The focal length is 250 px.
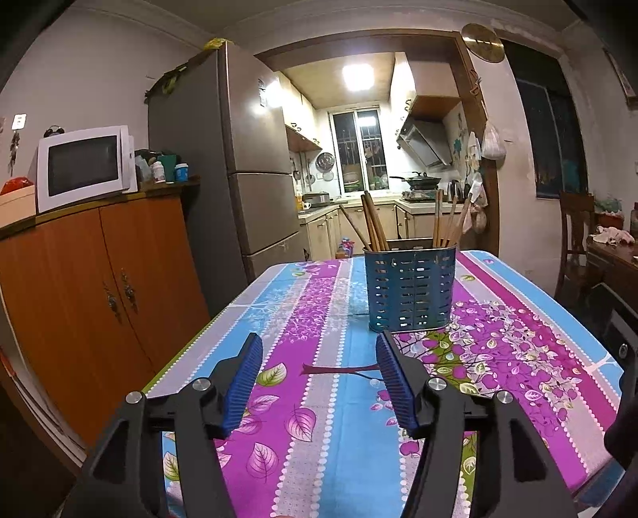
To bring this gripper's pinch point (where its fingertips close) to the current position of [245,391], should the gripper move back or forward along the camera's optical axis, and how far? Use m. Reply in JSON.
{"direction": "back", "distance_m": 0.042}

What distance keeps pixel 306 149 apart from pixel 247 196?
272.1 centimetres

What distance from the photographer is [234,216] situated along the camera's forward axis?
974 millimetres

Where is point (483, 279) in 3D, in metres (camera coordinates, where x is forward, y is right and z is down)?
(0.520, 0.416, 0.020)

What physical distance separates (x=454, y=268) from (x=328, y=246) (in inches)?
88.03

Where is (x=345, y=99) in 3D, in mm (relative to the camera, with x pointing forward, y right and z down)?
(2898, 388, -2475)

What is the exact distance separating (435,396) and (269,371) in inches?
12.54

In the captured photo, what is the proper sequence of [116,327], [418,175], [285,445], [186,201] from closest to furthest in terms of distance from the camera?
[285,445] → [116,327] → [186,201] → [418,175]

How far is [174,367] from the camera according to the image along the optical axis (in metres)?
0.36

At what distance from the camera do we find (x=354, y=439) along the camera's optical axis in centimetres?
21.6

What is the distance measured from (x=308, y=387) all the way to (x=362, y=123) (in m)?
3.91

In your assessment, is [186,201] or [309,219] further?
[309,219]

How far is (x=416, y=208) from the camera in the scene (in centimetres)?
167.1

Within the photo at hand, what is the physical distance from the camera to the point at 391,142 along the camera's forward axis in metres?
3.23

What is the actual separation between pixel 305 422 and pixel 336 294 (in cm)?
35.6

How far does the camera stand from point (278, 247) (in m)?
1.22

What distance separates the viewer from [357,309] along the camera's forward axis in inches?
19.59

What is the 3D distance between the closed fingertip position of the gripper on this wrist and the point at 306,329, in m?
0.33

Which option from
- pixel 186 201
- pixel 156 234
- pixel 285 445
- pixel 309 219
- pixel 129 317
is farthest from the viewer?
pixel 309 219

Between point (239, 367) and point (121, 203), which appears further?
point (121, 203)

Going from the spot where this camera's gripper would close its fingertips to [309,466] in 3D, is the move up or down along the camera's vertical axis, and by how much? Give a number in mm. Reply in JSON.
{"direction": "down", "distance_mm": 161}

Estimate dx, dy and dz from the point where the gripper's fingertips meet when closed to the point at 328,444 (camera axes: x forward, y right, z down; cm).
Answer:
(8.4, 1.1, 14.9)

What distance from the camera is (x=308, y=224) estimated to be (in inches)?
76.71

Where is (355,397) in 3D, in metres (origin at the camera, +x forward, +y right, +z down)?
(0.277, 0.046, 0.157)

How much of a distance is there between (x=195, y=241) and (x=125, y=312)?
0.53m

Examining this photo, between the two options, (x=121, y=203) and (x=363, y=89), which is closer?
(x=121, y=203)

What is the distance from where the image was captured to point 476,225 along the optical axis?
55.26 inches
